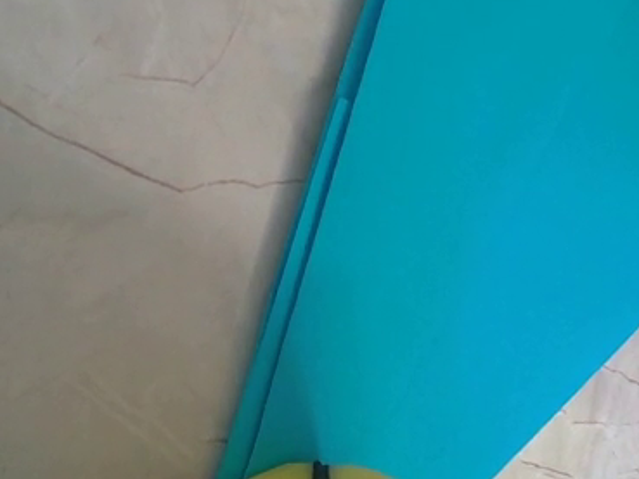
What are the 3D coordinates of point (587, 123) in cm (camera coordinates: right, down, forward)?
(4.5, -2.0, 11.5)

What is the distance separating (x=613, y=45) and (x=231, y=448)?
9.1 centimetres

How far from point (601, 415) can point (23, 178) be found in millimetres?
119

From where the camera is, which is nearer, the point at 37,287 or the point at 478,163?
the point at 37,287

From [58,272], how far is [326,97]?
3.9 cm

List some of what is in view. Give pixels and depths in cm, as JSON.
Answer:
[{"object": "folded paper", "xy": [516, 163], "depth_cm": 10.5}]

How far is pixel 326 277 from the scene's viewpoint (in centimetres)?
8.8

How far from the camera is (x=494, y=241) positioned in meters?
0.105

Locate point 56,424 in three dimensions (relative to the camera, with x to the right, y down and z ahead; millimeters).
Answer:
(-29, 20, 73)

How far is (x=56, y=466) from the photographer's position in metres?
0.074

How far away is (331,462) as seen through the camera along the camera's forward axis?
93 millimetres

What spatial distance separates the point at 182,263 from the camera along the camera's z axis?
0.259 feet

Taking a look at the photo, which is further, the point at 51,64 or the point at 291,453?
the point at 291,453

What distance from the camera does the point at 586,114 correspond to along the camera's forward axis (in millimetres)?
114

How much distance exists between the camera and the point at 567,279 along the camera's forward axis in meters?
0.119

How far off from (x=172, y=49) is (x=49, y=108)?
1.5 centimetres

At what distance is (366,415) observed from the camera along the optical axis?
0.312 feet
